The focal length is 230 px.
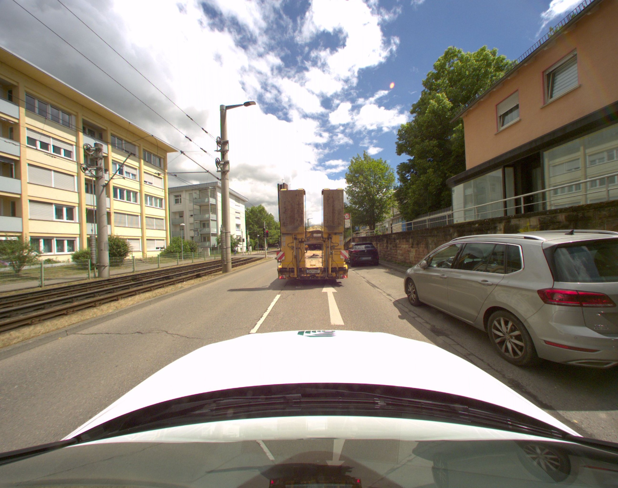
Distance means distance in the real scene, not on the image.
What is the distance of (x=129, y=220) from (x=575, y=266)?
105ft

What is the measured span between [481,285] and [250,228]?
63.3 m

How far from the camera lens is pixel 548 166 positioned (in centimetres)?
791

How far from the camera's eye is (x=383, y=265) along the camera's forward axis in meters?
14.0

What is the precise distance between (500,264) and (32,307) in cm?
1131

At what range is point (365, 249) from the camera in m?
14.5

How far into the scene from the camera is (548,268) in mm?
2512

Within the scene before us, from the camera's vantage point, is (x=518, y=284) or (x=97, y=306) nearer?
(x=518, y=284)

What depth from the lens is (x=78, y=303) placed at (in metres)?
6.38

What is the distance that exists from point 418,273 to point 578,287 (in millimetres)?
2855

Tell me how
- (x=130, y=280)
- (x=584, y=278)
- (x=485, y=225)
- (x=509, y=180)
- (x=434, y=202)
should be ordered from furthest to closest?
1. (x=434, y=202)
2. (x=130, y=280)
3. (x=509, y=180)
4. (x=485, y=225)
5. (x=584, y=278)

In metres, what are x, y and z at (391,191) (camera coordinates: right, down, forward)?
(8.02, -5.16, 23.60)

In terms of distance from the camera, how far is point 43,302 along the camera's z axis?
7.97m

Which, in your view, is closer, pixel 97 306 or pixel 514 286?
pixel 514 286

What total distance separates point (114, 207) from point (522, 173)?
31.7m

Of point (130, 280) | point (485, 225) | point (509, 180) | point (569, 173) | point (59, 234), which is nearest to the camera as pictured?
point (485, 225)

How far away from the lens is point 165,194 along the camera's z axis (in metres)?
30.1

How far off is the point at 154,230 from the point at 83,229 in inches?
321

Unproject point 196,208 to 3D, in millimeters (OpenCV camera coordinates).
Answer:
(-23712, -6892, 46770)

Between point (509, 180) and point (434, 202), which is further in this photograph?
point (434, 202)

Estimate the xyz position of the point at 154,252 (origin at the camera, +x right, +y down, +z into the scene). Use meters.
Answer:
(-19.30, 1.23, 28.06)

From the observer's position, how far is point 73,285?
421 inches

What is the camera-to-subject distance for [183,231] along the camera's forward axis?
48.8 metres
